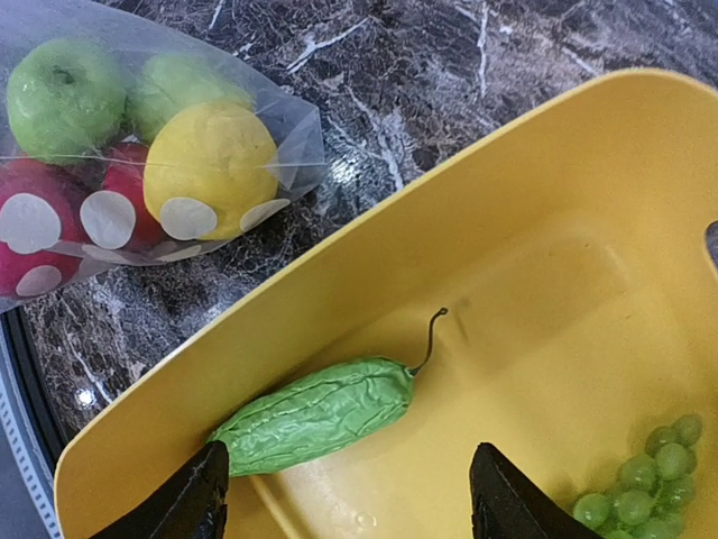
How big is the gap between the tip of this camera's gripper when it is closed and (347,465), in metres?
0.12

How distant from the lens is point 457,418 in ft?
0.61

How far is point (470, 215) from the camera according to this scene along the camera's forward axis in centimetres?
12.1

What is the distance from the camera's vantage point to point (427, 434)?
18.7 centimetres

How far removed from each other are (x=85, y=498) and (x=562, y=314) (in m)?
0.25

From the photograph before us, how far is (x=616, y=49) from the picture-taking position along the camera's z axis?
7.49 inches

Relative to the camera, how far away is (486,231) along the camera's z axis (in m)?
0.15

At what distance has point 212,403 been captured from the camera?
15.2cm

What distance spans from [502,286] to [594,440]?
3.96 inches

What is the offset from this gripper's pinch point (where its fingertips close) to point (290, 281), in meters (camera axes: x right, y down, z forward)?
(-0.015, -0.049, 0.003)

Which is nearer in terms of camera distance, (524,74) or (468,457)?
(468,457)

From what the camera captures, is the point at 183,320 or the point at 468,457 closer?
the point at 468,457

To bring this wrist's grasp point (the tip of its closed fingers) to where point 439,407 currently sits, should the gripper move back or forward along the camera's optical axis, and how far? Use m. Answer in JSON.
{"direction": "forward", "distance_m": 0.095}

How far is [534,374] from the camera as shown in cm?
17.8

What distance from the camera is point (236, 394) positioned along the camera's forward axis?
161 mm

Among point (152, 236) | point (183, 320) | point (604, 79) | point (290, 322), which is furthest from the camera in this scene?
point (183, 320)

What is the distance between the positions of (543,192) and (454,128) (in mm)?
91

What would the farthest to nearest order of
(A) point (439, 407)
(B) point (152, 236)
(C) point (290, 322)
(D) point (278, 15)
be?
(D) point (278, 15) → (A) point (439, 407) → (B) point (152, 236) → (C) point (290, 322)

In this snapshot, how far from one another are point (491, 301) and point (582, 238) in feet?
0.20

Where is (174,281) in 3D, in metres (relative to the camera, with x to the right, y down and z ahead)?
(-0.119, 0.008, 0.245)

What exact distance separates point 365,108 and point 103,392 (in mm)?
285

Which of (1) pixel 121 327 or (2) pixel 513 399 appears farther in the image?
(1) pixel 121 327

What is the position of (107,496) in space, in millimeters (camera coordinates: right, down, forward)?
(-111, 104, 131)

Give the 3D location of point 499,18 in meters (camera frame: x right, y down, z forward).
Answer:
(0.105, -0.175, 0.214)

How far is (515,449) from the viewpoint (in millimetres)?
174

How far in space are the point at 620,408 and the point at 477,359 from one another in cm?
8.9

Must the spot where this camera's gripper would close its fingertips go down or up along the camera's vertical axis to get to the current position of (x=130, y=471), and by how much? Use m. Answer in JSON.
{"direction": "down", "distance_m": 0.043}
